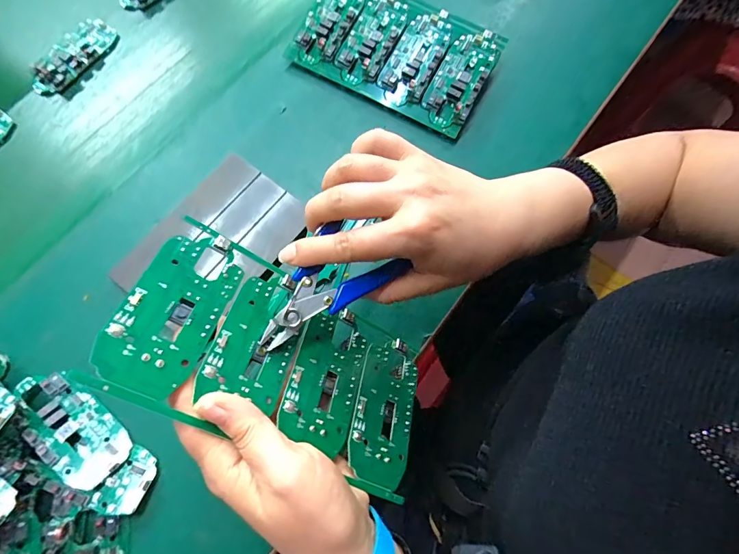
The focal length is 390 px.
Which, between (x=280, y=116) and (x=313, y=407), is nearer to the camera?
(x=313, y=407)

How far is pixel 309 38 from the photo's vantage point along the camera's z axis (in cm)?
38.5

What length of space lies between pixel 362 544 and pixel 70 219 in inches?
13.87

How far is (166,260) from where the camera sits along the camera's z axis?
22.0cm

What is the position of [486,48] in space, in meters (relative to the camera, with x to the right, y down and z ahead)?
(0.114, -0.222, 0.384)

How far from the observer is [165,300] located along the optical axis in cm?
21.0

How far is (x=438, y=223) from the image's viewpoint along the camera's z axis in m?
0.212

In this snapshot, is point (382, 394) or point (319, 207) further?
point (382, 394)

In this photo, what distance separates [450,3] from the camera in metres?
0.442

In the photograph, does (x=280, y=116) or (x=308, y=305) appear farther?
(x=280, y=116)

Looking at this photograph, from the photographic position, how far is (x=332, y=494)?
0.189 m

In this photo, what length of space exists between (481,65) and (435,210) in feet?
0.819

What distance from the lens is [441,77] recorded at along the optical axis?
38.0 centimetres

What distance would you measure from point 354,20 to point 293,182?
0.178 metres

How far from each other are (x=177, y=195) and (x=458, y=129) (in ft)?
0.873

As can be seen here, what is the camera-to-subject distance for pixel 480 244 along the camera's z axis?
22.4 cm

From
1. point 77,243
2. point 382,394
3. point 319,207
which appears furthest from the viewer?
point 77,243

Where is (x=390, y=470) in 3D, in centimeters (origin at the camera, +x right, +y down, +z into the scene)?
(1.3, 12.0, 24.4)

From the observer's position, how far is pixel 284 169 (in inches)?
14.46

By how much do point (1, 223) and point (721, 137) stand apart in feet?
1.932

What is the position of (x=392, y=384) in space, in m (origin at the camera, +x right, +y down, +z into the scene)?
(0.016, 0.075, 0.278)

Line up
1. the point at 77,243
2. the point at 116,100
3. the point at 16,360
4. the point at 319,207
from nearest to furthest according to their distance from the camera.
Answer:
the point at 319,207, the point at 16,360, the point at 77,243, the point at 116,100

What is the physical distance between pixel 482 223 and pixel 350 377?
12.8 centimetres
